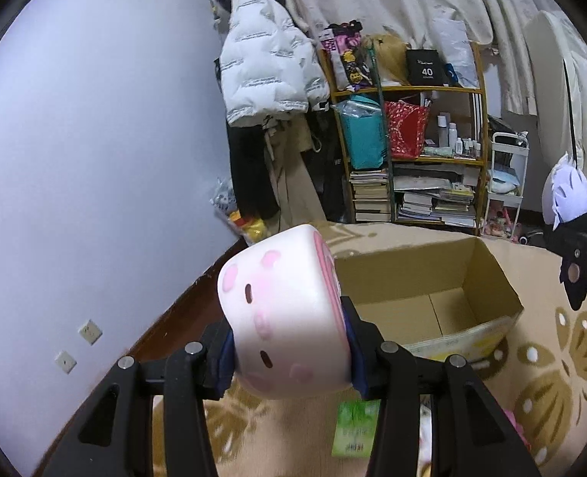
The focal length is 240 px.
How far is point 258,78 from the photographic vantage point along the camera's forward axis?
2.156ft

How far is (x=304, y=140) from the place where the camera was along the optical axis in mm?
1036

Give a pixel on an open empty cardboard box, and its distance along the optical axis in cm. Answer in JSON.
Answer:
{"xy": [432, 298], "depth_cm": 33.6}

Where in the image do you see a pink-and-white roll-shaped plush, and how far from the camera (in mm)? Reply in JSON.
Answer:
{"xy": [283, 317], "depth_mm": 79}

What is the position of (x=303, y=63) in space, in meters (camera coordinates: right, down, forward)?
(0.041, -0.663, 0.714)

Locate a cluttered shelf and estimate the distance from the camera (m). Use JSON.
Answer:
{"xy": [409, 152], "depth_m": 0.902}

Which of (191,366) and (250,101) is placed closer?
(191,366)

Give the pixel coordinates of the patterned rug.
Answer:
(554,374)

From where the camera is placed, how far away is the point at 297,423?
9.23 inches

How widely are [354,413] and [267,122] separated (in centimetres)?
90.9

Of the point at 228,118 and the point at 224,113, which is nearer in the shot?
the point at 228,118

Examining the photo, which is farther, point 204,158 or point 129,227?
point 204,158

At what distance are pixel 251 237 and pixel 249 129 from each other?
1.780 feet

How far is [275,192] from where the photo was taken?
1103mm

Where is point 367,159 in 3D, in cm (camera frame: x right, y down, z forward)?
(33.1, -35.0, 97.6)

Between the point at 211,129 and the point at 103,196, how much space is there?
0.640 m

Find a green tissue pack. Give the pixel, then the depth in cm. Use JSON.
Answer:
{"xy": [355, 428], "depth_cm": 19.5}

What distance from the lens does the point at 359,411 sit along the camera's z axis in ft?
0.694

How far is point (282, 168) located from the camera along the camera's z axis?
1.064 m

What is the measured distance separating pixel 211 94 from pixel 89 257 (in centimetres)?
98.1

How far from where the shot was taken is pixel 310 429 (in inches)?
8.88

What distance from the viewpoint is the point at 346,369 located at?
75mm
